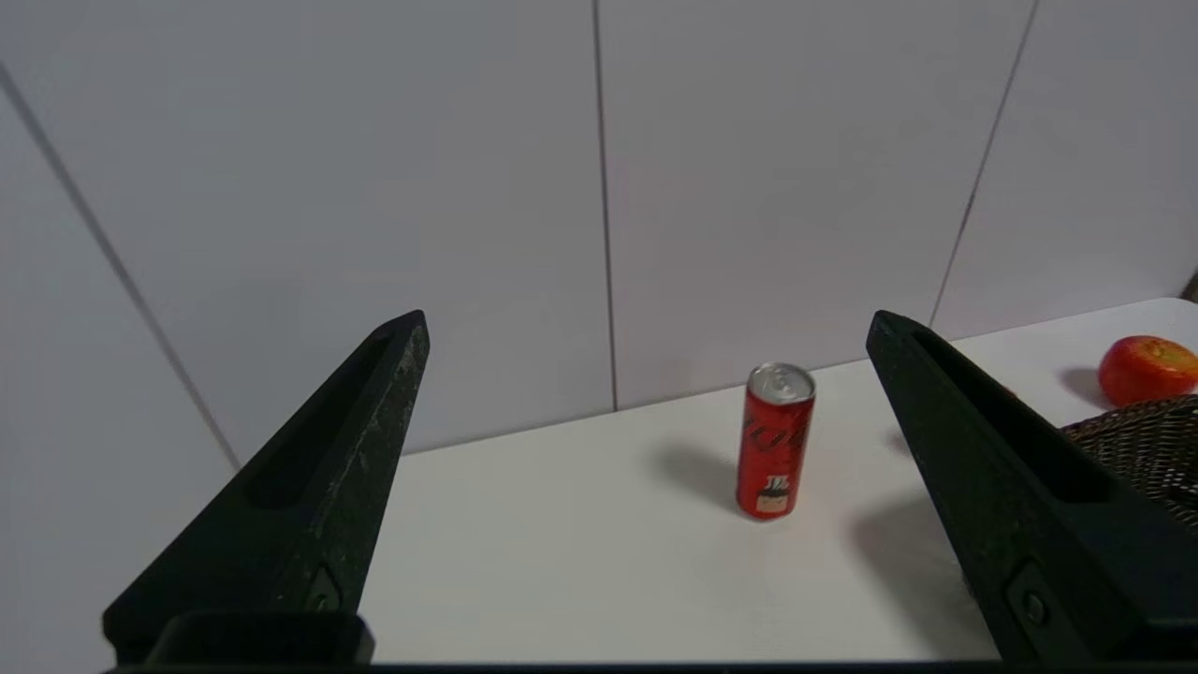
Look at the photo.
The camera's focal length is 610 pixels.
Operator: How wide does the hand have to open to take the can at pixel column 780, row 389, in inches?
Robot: 2.0 in.
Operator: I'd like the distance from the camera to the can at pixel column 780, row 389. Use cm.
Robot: 48.1 cm.
